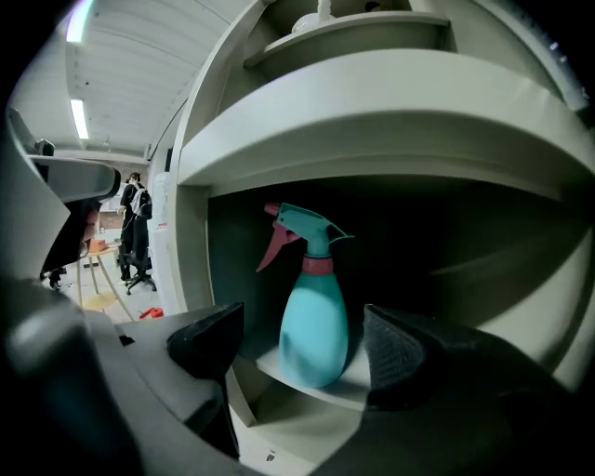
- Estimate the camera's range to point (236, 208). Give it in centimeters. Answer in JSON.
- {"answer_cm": 12.9}
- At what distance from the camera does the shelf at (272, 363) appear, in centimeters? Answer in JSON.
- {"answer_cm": 14.8}
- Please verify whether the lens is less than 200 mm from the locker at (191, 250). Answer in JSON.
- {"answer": true}
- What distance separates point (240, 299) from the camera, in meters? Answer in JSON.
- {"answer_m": 0.145}
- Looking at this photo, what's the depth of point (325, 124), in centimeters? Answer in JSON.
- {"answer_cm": 3.3}
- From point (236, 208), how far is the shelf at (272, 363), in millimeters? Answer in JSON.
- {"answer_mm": 201}
